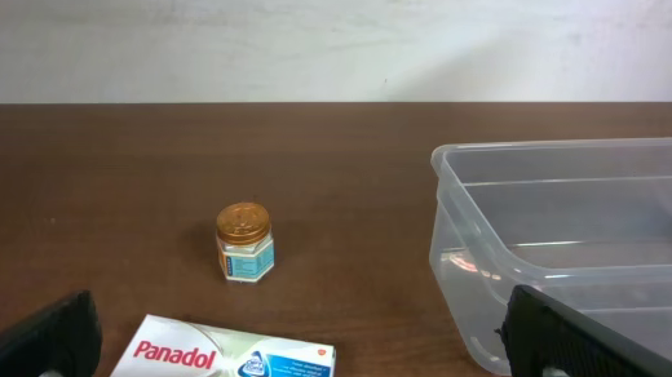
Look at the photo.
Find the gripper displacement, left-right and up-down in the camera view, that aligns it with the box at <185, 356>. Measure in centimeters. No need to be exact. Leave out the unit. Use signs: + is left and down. +7, +13
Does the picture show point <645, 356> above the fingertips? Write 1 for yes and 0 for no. 0
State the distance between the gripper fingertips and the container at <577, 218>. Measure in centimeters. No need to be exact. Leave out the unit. 34
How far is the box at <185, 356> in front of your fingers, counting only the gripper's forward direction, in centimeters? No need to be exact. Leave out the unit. 9
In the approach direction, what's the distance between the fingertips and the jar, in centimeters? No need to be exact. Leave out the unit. 19
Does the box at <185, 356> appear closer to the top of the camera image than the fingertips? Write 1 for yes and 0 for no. 0
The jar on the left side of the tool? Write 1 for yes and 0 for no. 1
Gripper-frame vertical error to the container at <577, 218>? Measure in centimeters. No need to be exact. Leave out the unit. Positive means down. +13
